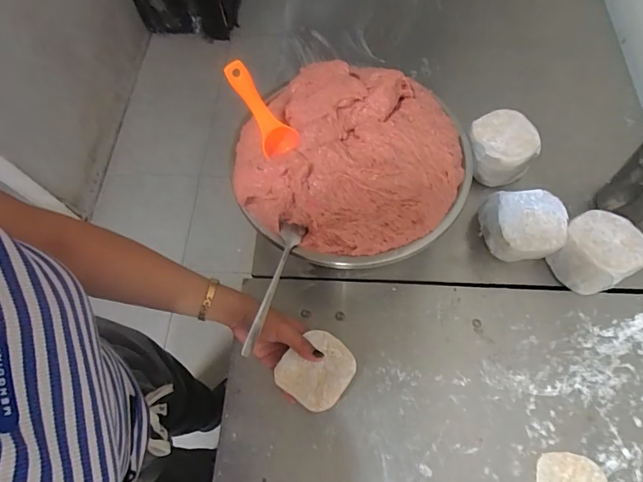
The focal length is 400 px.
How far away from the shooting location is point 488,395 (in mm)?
493

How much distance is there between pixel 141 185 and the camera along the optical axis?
1.638m

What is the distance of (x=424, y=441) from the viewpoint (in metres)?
0.476

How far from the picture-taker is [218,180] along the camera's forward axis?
5.105 ft

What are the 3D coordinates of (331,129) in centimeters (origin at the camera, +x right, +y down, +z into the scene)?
(1.1, -12.2, 44.0)

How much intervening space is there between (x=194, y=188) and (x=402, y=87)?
127.8cm

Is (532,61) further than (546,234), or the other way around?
(532,61)

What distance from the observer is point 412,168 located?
1.417 feet

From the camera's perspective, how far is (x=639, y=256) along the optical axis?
47.4cm

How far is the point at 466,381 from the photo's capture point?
500 millimetres

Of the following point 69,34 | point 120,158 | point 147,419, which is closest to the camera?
point 147,419

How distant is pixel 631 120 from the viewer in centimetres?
63.8

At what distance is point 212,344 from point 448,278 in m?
1.001

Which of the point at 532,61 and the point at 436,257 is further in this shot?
the point at 532,61

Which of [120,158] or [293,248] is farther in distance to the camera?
[120,158]

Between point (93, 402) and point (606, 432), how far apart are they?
1.754ft

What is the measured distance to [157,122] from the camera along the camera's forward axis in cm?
176.1

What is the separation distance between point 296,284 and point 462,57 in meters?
0.528

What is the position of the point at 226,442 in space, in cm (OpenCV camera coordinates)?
(-11.4, 24.0, 47.9)

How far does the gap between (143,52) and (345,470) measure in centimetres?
206.0

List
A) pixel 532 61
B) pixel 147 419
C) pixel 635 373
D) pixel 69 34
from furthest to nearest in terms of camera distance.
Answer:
1. pixel 69 34
2. pixel 532 61
3. pixel 635 373
4. pixel 147 419

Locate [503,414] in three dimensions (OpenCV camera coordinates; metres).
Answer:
(0.219, 0.209, 0.483)

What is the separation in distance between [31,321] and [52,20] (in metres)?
1.620
